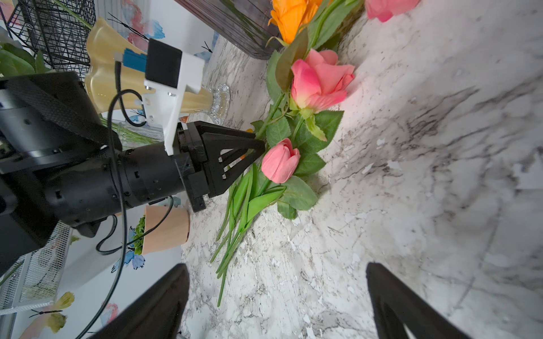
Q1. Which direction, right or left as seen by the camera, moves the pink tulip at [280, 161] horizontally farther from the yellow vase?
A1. Right

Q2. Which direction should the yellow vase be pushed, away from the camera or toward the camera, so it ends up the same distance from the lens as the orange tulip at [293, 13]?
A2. Toward the camera

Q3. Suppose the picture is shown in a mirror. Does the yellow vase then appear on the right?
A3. Yes

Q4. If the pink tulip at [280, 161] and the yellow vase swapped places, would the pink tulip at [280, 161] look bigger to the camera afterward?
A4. No

